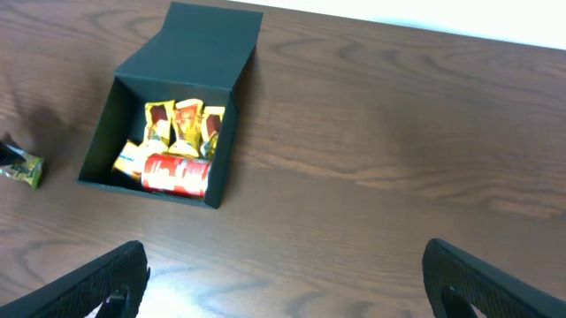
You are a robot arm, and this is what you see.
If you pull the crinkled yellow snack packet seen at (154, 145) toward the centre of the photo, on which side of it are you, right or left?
right
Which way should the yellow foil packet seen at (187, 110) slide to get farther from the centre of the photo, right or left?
left
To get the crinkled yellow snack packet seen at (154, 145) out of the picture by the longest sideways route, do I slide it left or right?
right
